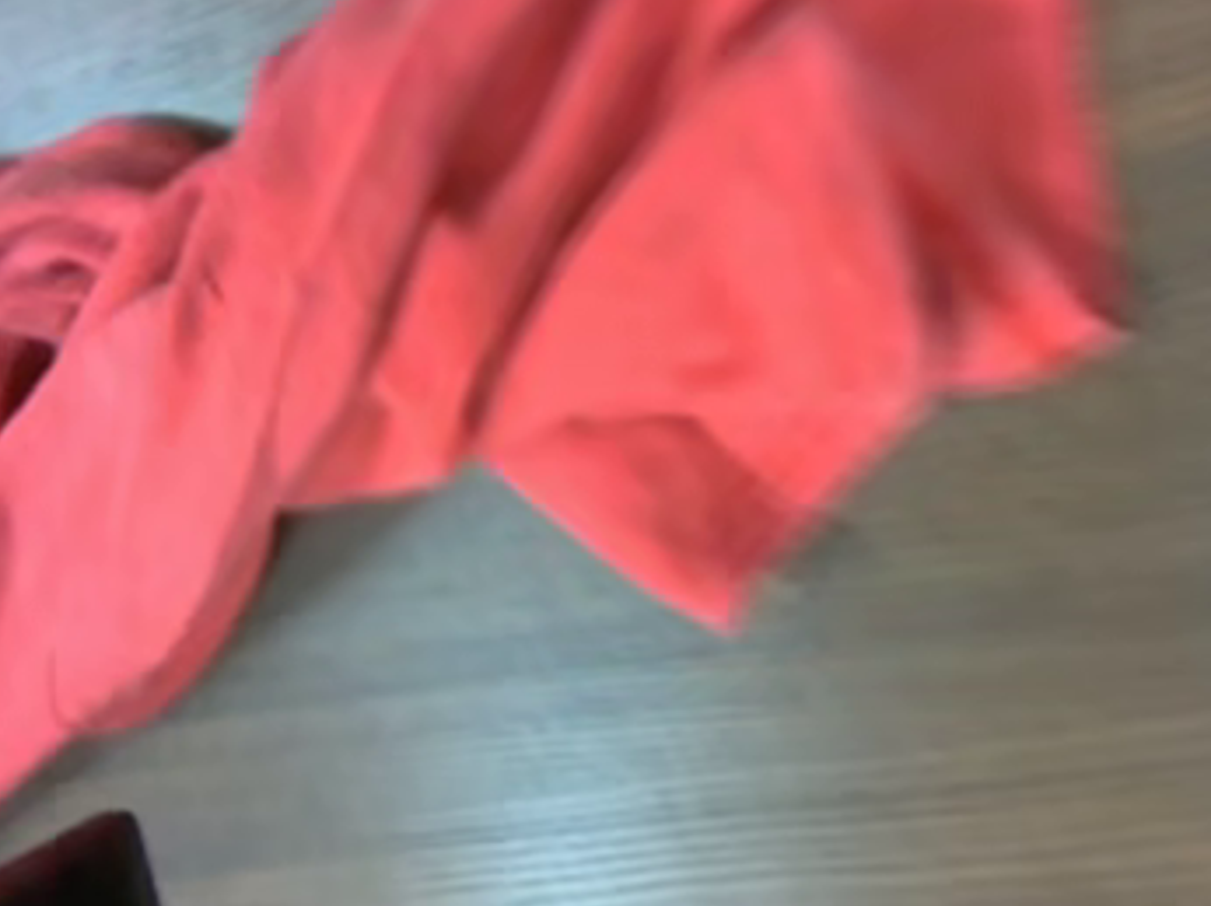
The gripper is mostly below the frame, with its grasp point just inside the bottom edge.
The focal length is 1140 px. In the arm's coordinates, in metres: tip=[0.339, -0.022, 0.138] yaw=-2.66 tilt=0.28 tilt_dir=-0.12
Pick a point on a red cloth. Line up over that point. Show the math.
Red cloth: pixel (645, 204)
Going straight down, the gripper lands at: (886, 440)
Offset right in the image ≈ -0.042 m
Offset up in the image ≈ 0.048 m
Image right, in the arm's axes = (cos(yaw), sin(yaw)) = (cos(-2.66), sin(-2.66)) = (-0.886, -0.463)
Image up, in the arm's axes = (-sin(yaw), cos(yaw)) = (0.463, -0.886)
Move = offset right · image right + offset up · image up = -0.042 · (-0.886, -0.463) + 0.048 · (0.463, -0.886) = (0.059, -0.023) m
Goal = tip + move = (0.339, -0.022) + (0.059, -0.023) = (0.398, -0.045) m
Length of the move = √(0.059² + (-0.023)²) = 0.063 m
Lined up to begin with (within 0.02 m)? 0.063 ≥ 0.02, so no
